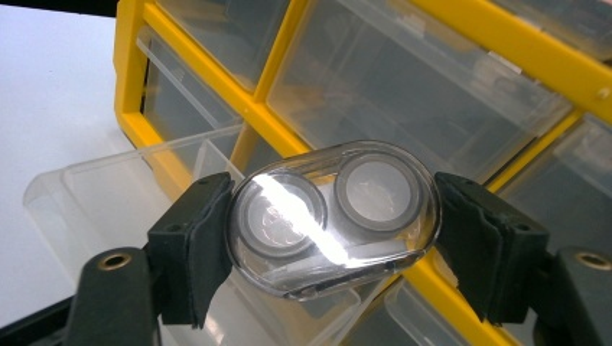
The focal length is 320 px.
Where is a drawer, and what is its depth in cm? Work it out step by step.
Location: (386, 78)
Endpoints: (297, 37), (506, 160)
Span in the image = √((506 − 297)² + (160 − 37)²) = 243 px
Actual span ≈ 10.9 cm
Depth = focal length × actual span / span in the image = 320 × 10.9 / 243 = 14.4 cm
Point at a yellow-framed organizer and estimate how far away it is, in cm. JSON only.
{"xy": [576, 75], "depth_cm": 9.6}
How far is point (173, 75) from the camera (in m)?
0.214
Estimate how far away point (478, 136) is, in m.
0.120
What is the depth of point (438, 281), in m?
0.141
